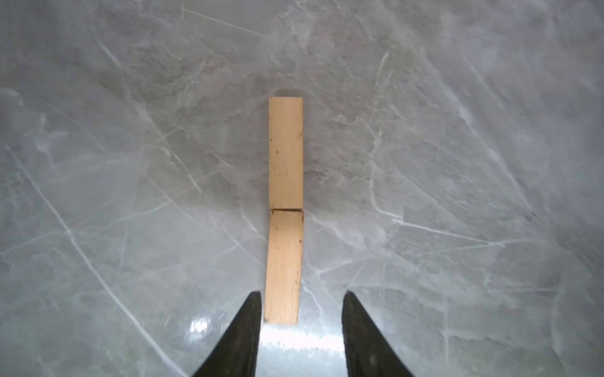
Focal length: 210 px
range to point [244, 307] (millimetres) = 83
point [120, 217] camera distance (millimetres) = 158
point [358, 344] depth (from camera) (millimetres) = 72
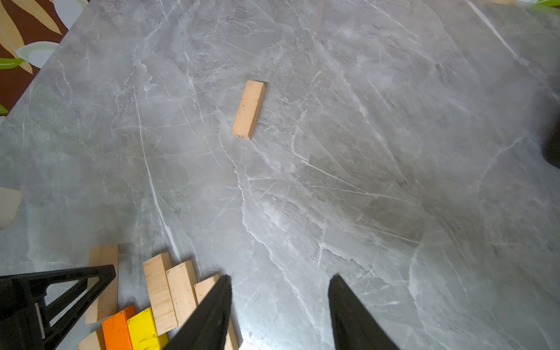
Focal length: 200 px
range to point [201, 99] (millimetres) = 291
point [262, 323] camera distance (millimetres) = 214
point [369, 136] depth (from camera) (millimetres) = 247
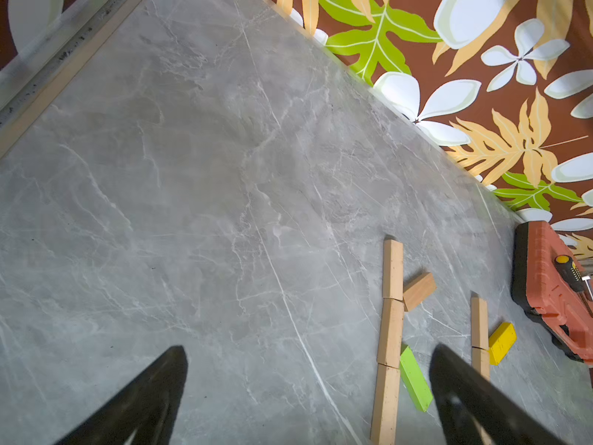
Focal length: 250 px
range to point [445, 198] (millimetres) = 459
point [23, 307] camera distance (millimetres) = 185
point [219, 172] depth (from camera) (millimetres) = 271
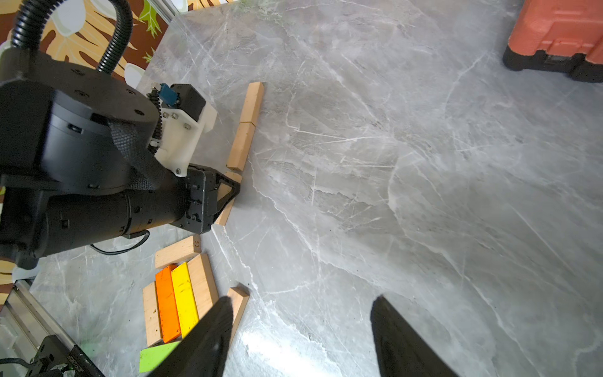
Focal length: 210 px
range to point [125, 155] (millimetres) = 141
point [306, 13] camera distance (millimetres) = 403
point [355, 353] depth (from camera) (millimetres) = 216
